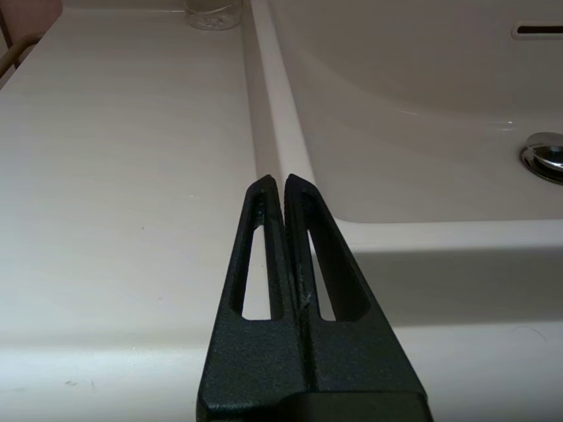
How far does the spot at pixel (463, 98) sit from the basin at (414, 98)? 0.054 m
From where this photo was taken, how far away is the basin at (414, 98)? 0.482 m
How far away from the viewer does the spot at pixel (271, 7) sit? 0.419 m
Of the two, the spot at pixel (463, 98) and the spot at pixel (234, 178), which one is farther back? The spot at pixel (463, 98)
